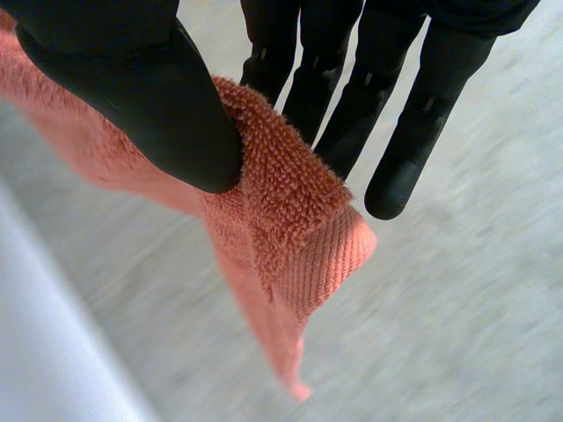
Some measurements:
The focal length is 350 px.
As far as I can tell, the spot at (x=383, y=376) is 20.4in from the camera.
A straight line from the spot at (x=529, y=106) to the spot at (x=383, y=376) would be 20.2in long.
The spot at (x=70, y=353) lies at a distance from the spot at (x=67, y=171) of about 14.3in.
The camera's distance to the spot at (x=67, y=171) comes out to 27.1in.
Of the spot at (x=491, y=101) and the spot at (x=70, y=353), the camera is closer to the spot at (x=70, y=353).
